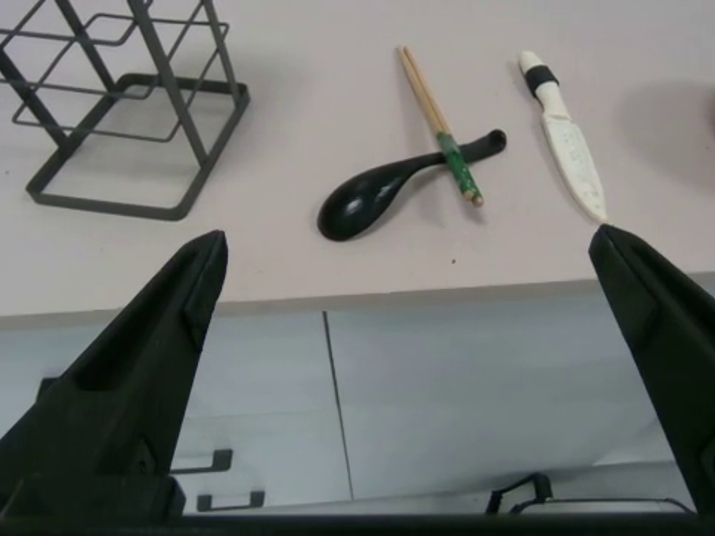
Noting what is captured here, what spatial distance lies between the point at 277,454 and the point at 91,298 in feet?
1.193

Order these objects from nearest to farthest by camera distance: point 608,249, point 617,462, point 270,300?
1. point 608,249
2. point 270,300
3. point 617,462

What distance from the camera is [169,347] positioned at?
0.296ft

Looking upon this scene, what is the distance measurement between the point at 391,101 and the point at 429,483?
60.5 cm

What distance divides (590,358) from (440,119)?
0.797 feet

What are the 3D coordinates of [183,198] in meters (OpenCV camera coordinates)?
(-0.115, -0.046, 0.325)

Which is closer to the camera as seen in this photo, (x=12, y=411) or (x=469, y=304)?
(x=469, y=304)

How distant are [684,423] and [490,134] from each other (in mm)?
306

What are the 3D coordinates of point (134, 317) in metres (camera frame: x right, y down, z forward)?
(-0.042, 0.010, 0.093)

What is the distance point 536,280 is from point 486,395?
219 mm

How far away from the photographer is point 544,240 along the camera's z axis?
11.89 inches

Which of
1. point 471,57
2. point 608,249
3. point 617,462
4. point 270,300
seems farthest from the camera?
point 617,462

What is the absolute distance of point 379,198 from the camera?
304 mm

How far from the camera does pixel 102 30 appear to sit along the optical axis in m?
0.495

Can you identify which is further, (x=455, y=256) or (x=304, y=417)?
(x=304, y=417)

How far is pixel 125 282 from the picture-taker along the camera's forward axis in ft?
0.968

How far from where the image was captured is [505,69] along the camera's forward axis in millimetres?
438

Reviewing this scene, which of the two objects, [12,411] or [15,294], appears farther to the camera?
[12,411]

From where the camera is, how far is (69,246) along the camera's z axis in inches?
12.42

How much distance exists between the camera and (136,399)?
0.258 feet

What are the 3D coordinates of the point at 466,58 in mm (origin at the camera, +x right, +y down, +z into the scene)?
(103, -197, 451)

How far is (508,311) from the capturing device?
1.082 ft

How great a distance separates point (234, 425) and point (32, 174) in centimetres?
28.7
